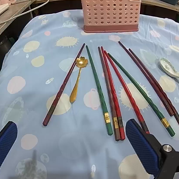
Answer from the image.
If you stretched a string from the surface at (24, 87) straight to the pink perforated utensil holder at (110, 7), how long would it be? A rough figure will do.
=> about 32 cm
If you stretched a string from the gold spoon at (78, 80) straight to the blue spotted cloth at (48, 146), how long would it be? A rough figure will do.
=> about 14 cm
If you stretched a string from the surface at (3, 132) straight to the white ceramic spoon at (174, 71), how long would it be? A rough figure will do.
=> about 35 cm
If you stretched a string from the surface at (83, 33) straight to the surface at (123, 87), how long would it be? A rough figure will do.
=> about 23 cm
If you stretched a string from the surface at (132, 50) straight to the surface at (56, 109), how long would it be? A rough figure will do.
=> about 25 cm
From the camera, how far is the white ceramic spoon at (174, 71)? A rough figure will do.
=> about 28 cm
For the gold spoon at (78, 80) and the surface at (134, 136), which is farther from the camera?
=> the gold spoon at (78, 80)
